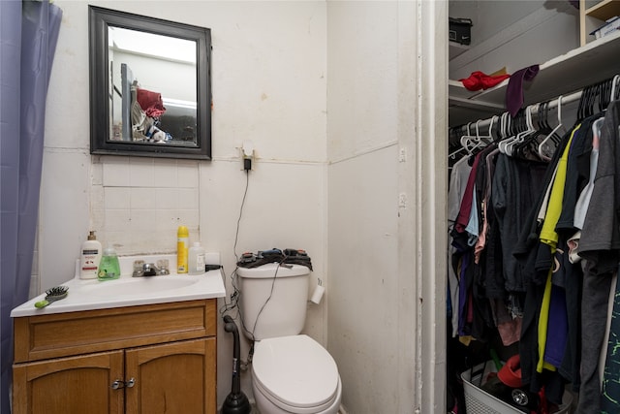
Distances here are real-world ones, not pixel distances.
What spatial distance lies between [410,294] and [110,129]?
1.52 metres

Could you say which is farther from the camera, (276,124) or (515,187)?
(276,124)

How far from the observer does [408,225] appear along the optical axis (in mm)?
1040

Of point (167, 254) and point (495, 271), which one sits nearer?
point (495, 271)

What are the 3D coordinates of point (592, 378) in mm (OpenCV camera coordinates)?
(762, 463, 761)

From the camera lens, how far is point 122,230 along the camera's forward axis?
4.51 ft

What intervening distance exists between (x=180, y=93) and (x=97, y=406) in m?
1.36

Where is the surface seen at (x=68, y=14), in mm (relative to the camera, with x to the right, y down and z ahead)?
(-1116, -890, 1303)

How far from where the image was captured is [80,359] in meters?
0.94

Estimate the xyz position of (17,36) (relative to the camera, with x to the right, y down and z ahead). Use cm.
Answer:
(-113, -66, 110)

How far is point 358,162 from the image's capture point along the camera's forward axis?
1.38m

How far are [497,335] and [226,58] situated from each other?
6.95ft

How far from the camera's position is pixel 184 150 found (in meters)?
1.45

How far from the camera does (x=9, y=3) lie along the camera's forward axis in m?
1.07

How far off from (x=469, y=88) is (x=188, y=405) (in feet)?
5.80

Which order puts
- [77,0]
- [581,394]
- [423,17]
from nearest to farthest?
1. [581,394]
2. [423,17]
3. [77,0]

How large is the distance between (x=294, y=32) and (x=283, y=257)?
132cm

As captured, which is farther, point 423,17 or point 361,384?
point 361,384

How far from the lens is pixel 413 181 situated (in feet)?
3.36

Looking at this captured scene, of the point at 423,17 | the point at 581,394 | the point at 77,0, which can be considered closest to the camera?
the point at 581,394

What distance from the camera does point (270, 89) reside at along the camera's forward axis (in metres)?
1.63

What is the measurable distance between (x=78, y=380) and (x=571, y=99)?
1.97 meters

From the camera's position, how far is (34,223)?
1.20 meters
